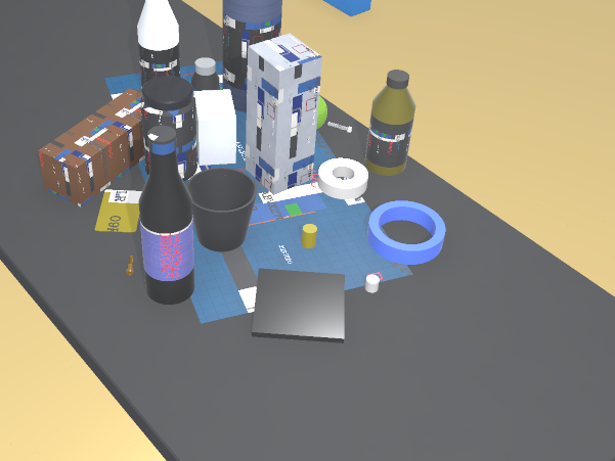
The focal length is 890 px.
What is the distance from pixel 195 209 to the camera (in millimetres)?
1101

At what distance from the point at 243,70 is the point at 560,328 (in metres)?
0.599

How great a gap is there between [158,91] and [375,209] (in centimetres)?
33.4

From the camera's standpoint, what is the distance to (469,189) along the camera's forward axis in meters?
2.494

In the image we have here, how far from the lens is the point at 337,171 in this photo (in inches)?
50.21

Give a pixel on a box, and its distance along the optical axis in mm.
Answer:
(94, 150), 1184 mm

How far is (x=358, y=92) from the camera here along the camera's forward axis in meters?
2.835

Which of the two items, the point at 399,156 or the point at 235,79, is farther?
the point at 235,79

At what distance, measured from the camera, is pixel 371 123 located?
1.257 meters

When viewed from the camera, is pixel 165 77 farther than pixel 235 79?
No

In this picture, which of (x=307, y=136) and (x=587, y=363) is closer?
(x=587, y=363)

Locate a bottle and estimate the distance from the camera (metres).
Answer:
(158, 32), 1.278 metres

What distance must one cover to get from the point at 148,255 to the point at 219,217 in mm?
110

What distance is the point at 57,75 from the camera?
1.441 meters

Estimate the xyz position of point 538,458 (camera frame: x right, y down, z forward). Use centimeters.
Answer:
(24.3, 24.0, 94.3)

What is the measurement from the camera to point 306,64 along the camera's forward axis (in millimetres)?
1134

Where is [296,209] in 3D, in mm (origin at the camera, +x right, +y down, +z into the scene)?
(-16, -30, 1224)

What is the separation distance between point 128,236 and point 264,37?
1.215 ft

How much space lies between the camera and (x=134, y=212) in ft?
3.928
